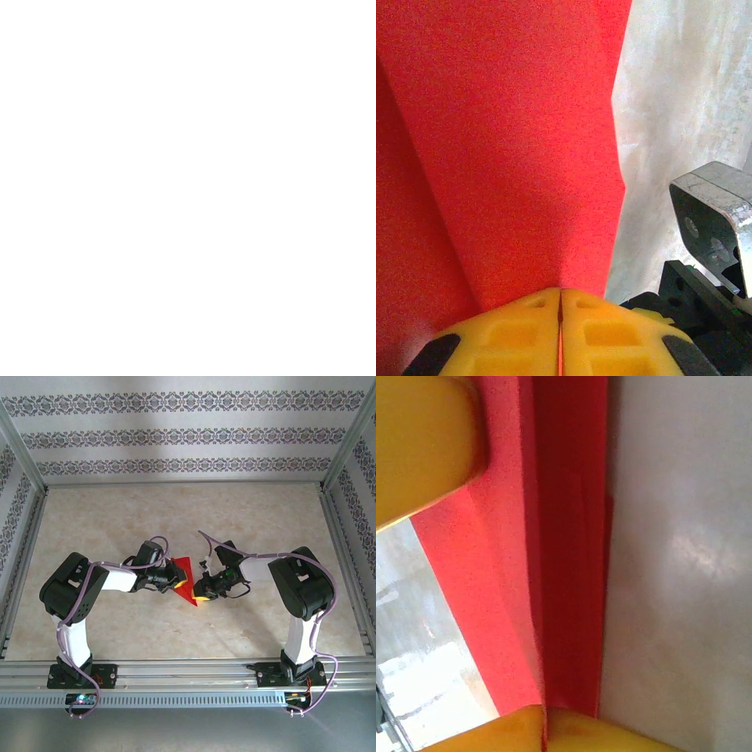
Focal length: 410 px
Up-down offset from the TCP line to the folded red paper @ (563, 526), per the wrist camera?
up by 5.0 cm
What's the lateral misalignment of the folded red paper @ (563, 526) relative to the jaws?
right by 0.1 cm
